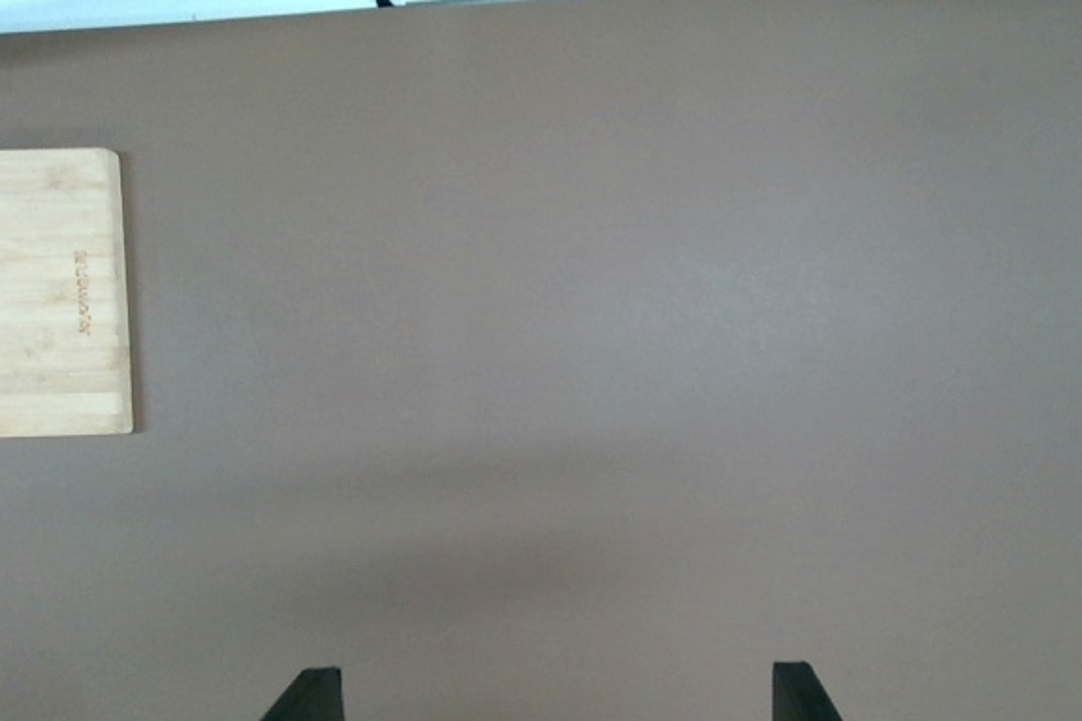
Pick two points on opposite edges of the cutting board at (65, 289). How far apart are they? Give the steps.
True size ≈ 23.9 cm
Edge pixels: (65, 149), (65, 433)
Apparent size = 433 - 149 = 284 px
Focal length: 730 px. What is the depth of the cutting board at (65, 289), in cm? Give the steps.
Distance from the camera = focal length * true size / apparent size = 730 * 23.9 / 284 = 61.4 cm
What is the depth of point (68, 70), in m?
0.616
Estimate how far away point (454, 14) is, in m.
0.607
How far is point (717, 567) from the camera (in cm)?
62.8
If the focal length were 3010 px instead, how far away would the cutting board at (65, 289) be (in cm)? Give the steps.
Distance from the camera = focal length * true size / apparent size = 3010 * 23.9 / 284 = 253.3 cm
